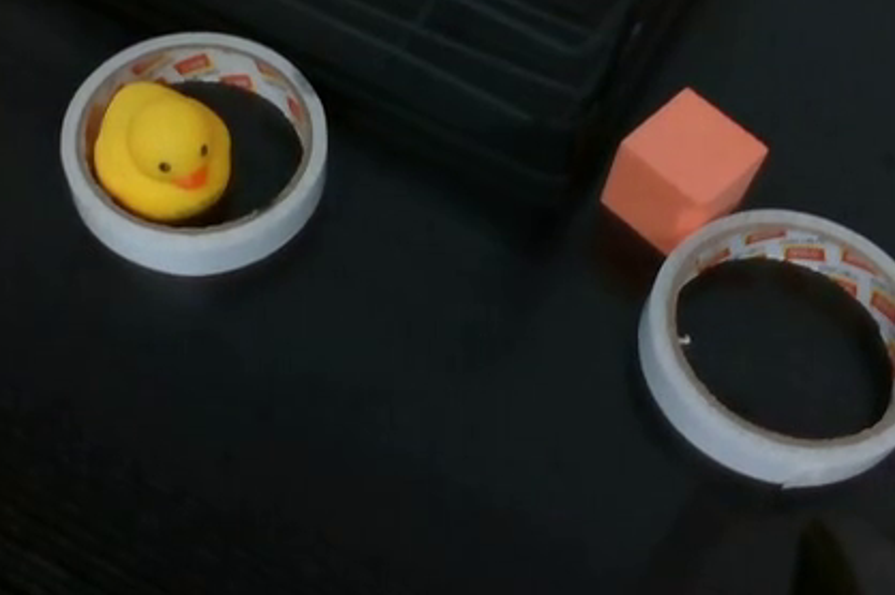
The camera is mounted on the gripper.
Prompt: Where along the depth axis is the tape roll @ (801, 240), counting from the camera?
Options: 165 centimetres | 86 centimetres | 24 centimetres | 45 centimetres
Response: 45 centimetres

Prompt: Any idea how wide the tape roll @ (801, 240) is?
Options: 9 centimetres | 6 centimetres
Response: 9 centimetres

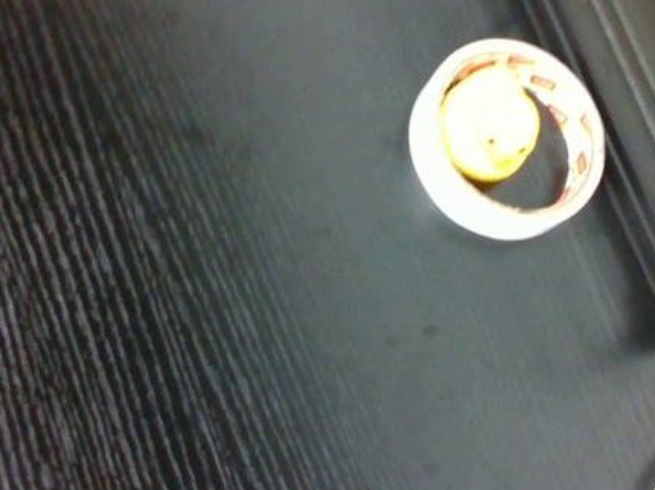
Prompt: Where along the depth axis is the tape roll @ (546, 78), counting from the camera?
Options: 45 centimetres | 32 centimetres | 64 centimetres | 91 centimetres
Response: 45 centimetres

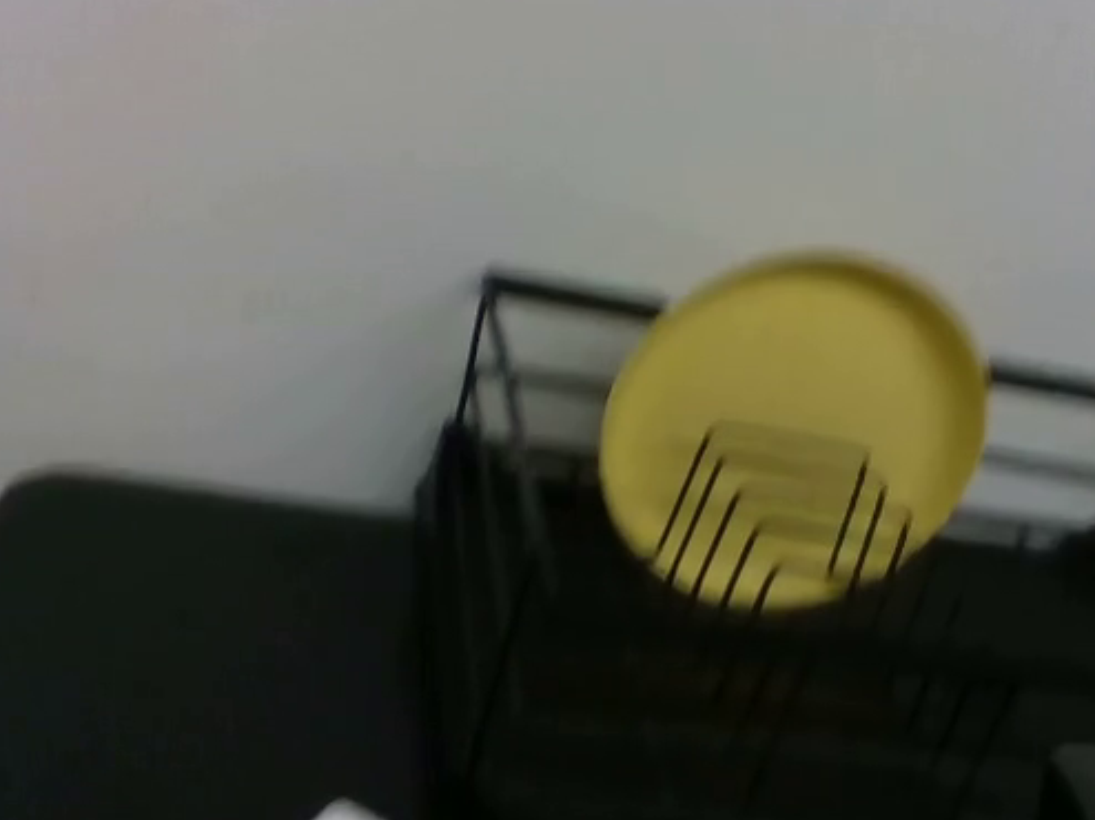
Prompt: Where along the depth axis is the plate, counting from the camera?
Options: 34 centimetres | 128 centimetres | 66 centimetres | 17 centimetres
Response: 66 centimetres

